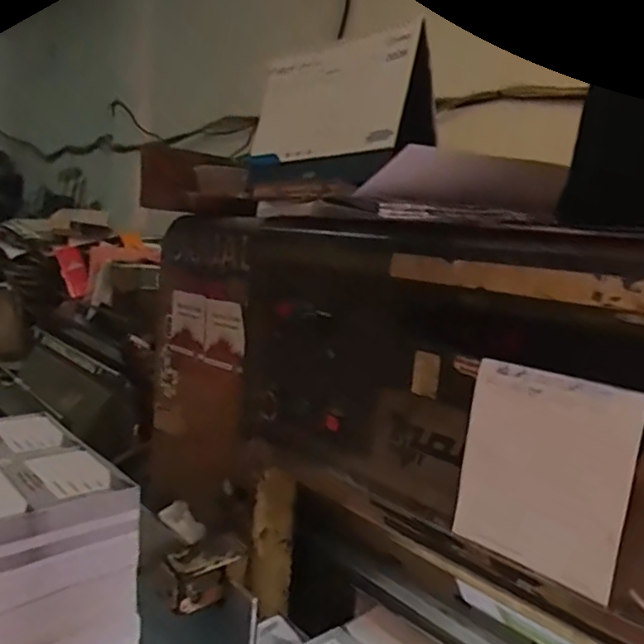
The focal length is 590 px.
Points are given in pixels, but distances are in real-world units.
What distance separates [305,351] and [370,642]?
495mm

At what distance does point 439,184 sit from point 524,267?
111 mm

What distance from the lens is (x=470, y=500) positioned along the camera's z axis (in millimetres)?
481

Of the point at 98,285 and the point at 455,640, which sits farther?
the point at 98,285

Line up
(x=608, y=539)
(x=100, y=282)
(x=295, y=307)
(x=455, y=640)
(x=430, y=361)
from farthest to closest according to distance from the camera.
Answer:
(x=100, y=282) > (x=455, y=640) > (x=295, y=307) > (x=430, y=361) > (x=608, y=539)

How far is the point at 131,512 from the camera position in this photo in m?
0.661

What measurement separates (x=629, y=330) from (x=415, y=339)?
0.627 ft

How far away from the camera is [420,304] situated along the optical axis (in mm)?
551

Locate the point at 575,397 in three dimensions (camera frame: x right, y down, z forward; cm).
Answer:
(18.3, 5.5, 42.4)

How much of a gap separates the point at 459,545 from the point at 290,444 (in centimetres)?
22.0

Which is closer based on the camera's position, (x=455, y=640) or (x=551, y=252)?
(x=551, y=252)

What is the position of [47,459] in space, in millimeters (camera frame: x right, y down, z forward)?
(-337, 169, 721)

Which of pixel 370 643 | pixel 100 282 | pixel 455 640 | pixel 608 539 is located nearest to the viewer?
pixel 608 539

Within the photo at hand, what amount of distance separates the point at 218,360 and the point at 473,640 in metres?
0.506

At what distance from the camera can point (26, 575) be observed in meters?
0.600

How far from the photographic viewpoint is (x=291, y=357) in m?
0.656

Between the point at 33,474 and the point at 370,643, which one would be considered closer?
the point at 33,474

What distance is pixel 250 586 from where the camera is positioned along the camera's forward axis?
0.811 meters

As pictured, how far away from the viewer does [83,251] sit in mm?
2211

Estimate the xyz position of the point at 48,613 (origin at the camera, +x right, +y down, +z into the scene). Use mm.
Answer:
(-291, 311, 625)

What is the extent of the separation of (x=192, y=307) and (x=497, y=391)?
0.535 m

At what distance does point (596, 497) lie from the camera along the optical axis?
40.6cm

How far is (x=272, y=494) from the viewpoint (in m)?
0.817
